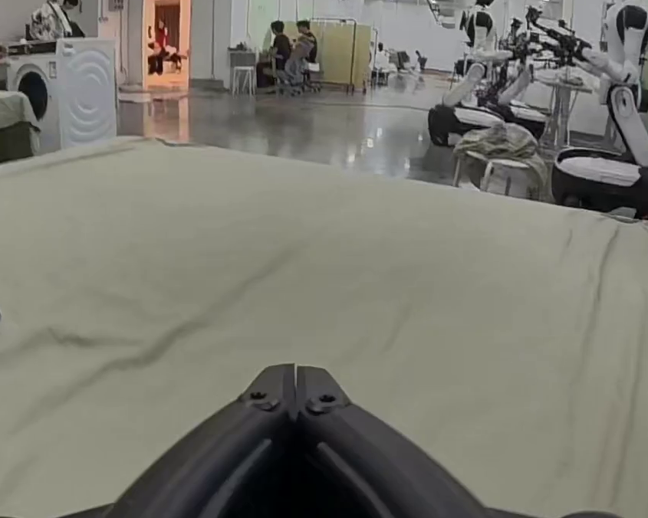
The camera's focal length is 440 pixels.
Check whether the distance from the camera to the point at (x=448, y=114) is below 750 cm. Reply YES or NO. YES
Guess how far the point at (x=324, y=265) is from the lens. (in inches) about 24.2 in
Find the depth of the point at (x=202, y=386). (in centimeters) about 37.5 cm
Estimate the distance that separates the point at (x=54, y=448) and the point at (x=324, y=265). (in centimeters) about 41.9 cm
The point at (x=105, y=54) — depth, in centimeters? about 252.9 cm
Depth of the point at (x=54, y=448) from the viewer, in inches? about 11.0 in
